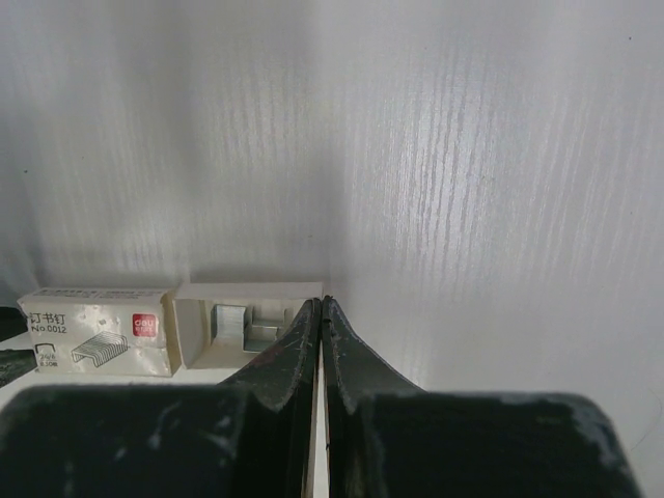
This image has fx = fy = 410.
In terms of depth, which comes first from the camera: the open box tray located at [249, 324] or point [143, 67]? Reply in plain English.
It's point [143, 67].
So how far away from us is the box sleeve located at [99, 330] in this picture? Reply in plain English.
Approximately 14.8 cm.
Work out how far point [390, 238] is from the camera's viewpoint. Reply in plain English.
15.0 cm.
